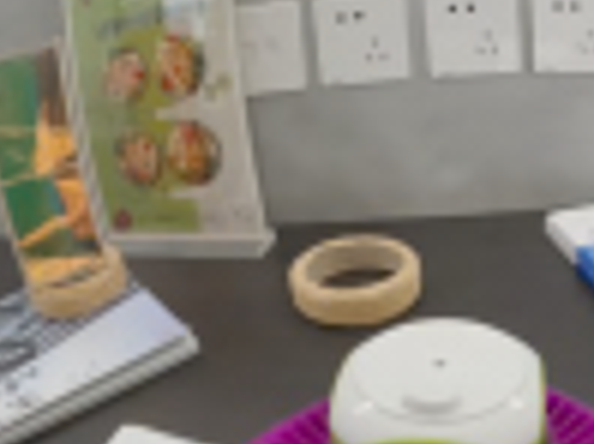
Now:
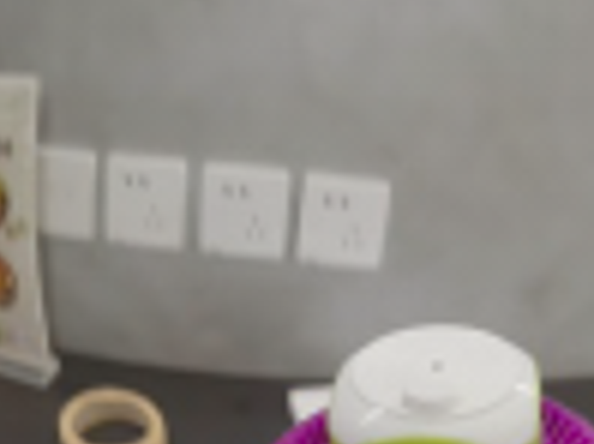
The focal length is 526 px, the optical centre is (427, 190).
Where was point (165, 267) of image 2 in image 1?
[392, 102]
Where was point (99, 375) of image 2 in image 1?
[326, 232]
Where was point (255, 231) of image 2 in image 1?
[487, 46]
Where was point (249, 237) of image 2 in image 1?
[481, 53]
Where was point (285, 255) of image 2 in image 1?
[522, 67]
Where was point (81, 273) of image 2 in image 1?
[293, 129]
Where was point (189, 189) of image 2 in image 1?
[409, 13]
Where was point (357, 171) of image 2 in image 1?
out of view
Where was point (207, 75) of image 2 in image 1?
out of view
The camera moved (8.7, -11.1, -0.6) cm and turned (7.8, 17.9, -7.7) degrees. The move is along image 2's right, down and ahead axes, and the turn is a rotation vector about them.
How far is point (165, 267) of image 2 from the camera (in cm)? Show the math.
In image 1: (392, 102)
Lens distortion: too large to triangulate
Depth ~ 48.9 cm
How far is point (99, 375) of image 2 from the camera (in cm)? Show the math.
In image 1: (326, 232)
Lens distortion: too large to triangulate
Depth ~ 45.6 cm
